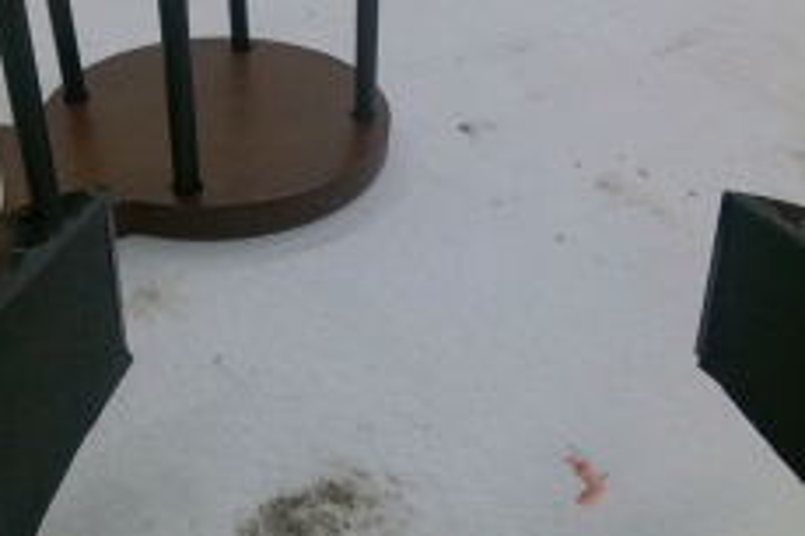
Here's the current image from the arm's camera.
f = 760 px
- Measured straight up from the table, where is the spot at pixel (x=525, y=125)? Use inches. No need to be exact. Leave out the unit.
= 0
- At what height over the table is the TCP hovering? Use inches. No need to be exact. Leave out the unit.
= 2
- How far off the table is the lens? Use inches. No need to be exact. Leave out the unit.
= 5
